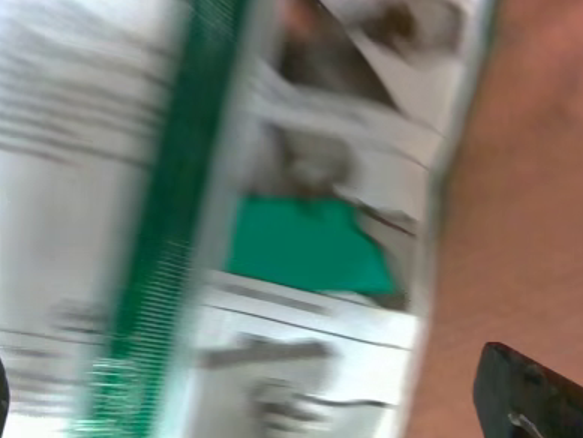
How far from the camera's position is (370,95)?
0.14 metres

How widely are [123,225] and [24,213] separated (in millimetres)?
27

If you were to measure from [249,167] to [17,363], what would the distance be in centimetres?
8.3

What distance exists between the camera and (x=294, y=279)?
139mm

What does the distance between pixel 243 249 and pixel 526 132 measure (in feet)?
0.31

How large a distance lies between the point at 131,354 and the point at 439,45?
0.415 feet

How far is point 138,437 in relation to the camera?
132mm

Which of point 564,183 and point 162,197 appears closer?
point 162,197

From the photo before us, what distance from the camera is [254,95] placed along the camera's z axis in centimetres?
13.5

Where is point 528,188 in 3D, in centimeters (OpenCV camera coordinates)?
(7.2, -0.9, 15.8)

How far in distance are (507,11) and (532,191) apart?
55 millimetres

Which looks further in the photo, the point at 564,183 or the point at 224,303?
the point at 564,183

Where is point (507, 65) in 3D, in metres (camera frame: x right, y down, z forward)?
(0.065, -0.047, 0.155)

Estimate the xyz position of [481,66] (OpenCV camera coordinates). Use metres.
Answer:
(0.056, -0.046, 0.153)

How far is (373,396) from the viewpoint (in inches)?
5.80

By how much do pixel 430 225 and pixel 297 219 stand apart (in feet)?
0.14

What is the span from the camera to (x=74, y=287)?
0.415ft

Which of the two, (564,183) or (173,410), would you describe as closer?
(173,410)

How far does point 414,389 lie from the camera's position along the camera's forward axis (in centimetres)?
15.3

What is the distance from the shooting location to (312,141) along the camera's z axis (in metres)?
0.14

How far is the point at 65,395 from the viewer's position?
127mm
